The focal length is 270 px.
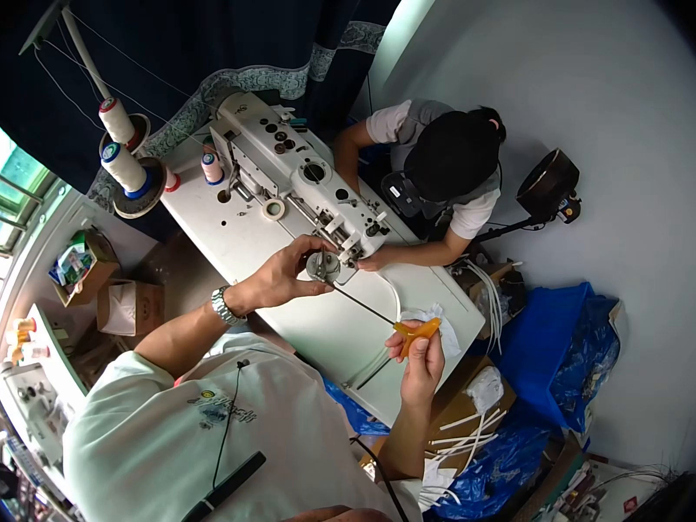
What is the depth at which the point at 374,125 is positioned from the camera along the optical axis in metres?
0.723

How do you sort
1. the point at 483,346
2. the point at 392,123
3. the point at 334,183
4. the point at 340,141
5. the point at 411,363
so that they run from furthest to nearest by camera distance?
1. the point at 483,346
2. the point at 340,141
3. the point at 392,123
4. the point at 334,183
5. the point at 411,363

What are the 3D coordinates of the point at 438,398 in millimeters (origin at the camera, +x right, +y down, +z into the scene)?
(464, 689, 1173)

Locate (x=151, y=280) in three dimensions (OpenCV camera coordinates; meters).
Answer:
(-1.128, 0.102, 1.231)

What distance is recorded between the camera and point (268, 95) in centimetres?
78.9

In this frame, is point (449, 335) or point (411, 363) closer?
point (411, 363)

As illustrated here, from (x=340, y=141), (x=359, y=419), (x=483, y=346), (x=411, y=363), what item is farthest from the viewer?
(x=483, y=346)

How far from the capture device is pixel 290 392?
38.9 cm

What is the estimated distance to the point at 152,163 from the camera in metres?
0.362

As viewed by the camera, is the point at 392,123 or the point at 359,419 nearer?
the point at 392,123

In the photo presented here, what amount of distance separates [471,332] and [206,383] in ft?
2.815

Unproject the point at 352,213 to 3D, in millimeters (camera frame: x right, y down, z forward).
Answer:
(11, -105, 581)

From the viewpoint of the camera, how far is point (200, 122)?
73.8 cm

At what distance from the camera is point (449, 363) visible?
818mm

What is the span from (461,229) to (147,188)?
0.811m

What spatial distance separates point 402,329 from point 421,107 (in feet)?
1.987

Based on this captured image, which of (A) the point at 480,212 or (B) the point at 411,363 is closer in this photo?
(B) the point at 411,363

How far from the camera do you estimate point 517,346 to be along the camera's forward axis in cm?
126.8

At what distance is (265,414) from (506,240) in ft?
5.055

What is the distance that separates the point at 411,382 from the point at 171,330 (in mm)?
348

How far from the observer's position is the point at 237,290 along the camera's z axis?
13.89 inches

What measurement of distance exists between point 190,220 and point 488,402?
1.352 metres

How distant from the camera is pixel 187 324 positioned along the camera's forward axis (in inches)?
12.91
